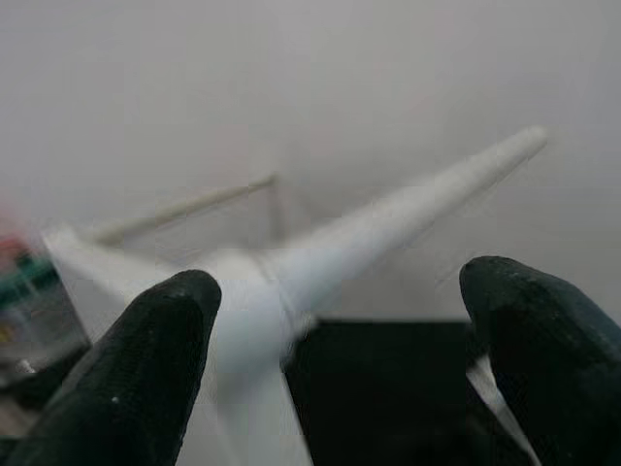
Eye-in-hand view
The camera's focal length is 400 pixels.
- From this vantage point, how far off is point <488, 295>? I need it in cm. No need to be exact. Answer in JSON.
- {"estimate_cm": 8}
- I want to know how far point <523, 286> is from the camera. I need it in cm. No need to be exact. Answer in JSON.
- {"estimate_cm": 7}
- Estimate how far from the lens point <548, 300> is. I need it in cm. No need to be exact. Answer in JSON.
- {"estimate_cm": 7}
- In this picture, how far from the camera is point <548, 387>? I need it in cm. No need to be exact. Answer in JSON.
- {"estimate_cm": 7}
